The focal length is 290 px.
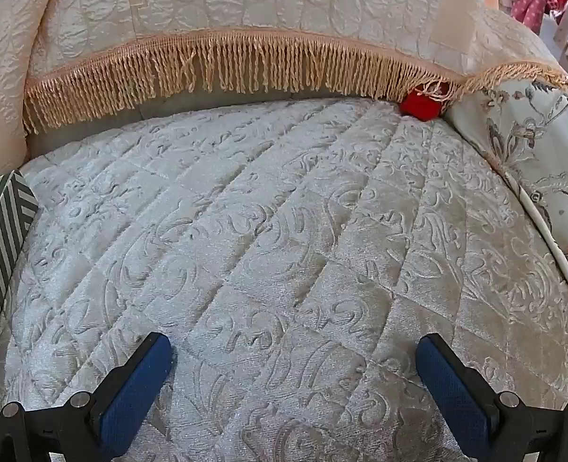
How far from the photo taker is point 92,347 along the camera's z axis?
0.276 ft

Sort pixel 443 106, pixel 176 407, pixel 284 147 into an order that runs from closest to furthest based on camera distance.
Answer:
pixel 176 407, pixel 284 147, pixel 443 106

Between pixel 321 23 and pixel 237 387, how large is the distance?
0.244m

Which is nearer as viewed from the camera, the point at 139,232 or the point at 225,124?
the point at 139,232

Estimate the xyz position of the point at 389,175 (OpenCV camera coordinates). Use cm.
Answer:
(5.9, -3.2, 15.6)

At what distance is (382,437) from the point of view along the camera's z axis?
0.227ft

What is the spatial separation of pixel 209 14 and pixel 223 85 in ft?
0.203

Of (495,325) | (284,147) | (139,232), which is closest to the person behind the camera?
(495,325)

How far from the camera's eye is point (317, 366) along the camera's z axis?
86 mm

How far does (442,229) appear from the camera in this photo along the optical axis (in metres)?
0.131

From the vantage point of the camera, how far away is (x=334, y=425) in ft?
0.238

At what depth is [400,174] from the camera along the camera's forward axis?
15.8 centimetres

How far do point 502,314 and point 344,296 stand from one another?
0.076 m

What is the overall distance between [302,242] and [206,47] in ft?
0.556

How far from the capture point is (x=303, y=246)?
118 millimetres

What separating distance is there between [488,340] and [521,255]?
0.229 feet

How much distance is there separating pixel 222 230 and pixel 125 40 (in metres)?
0.168

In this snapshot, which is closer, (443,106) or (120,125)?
(120,125)

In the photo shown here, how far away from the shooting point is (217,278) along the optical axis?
0.107 meters

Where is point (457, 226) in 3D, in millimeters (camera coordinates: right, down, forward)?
(91, -4, 134)

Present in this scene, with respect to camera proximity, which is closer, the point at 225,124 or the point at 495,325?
the point at 495,325

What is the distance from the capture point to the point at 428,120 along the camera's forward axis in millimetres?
235

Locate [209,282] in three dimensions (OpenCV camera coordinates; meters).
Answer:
(-0.028, 0.019, 0.105)
